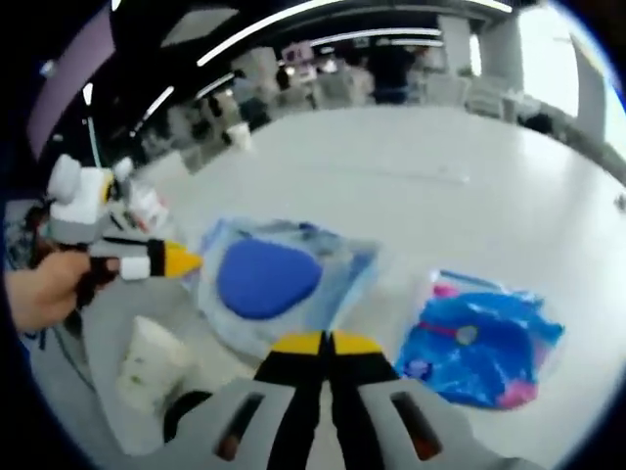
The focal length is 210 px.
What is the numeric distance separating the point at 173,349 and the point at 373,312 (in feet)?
0.59

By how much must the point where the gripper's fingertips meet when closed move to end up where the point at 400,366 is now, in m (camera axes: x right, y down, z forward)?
(0.042, 0.032, -0.012)

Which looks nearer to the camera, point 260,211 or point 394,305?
point 394,305

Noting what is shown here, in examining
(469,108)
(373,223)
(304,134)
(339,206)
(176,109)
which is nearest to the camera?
(373,223)

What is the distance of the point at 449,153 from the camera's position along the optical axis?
32.6 cm

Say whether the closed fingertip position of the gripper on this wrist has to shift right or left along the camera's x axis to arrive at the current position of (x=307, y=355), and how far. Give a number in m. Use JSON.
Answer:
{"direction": "left", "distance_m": 0.018}

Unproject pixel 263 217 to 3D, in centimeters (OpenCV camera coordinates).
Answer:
(-8.4, -3.1, 29.1)

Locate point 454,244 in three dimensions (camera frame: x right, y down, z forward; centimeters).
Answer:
(13.9, 0.5, 18.7)

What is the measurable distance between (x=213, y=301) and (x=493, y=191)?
0.39 meters

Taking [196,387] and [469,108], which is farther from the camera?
[469,108]

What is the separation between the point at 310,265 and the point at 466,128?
59.4 centimetres

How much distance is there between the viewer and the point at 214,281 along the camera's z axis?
0.19 metres

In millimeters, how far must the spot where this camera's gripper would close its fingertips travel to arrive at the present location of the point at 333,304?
14

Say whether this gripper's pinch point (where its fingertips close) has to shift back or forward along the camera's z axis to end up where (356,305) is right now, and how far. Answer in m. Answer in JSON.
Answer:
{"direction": "forward", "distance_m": 0.042}

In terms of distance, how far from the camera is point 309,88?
2.69 m

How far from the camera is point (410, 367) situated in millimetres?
113

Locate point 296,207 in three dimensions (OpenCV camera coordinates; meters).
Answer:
(-0.035, -0.046, 0.289)

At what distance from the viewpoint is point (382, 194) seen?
270 millimetres

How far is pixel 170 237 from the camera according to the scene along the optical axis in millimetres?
262

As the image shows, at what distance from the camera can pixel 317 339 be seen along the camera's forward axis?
0.320ft

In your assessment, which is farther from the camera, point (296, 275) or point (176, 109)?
point (176, 109)

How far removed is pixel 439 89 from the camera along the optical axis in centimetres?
122.8

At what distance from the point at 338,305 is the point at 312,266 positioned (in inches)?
1.57

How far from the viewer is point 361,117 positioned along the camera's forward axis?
23.85 inches

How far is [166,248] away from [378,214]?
0.787 ft

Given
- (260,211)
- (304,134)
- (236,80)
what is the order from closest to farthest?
(260,211) < (304,134) < (236,80)

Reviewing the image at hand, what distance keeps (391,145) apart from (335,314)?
380 mm
